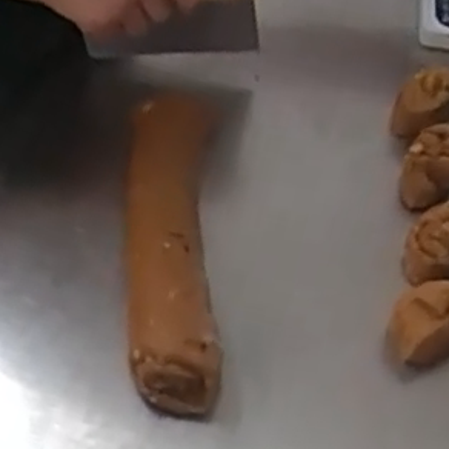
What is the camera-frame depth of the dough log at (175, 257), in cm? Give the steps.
Edge pixels: (163, 94), (177, 417)
True size across the view ≈ 23.9 cm
Size in pixels = sqrt((177 - 163)^2 + (417 - 94)^2) = 323 px
Focal length ≈ 870 px
Distance from the camera = focal length * true size / size in pixels = 870 * 23.9 / 323 = 64.4 cm
